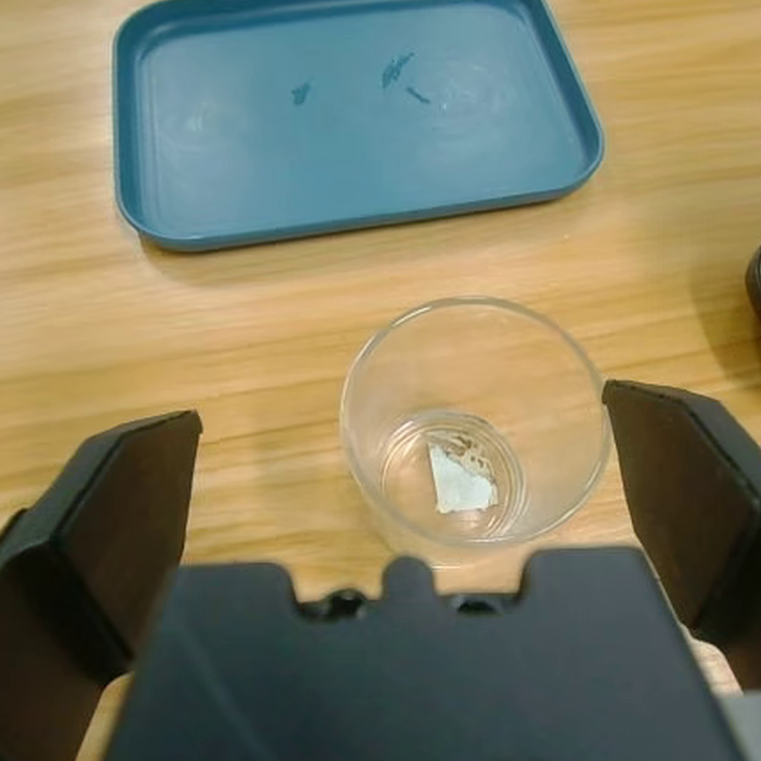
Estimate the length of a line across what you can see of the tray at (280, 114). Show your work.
True span ≈ 24.1 cm
Opposite edges: (116, 133), (575, 73)
Span in pixels = √((575 - 116)² + (133 - 73)²) = 463 px
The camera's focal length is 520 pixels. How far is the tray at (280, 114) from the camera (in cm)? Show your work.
Depth = focal length · true span / span in pixels = 520 · 24.1 / 463 = 27.1 cm
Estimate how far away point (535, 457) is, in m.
0.216
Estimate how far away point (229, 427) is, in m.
0.223
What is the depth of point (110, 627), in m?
0.082
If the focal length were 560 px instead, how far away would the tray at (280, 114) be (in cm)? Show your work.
Depth = focal length · true span / span in pixels = 560 · 24.1 / 463 = 29.1 cm
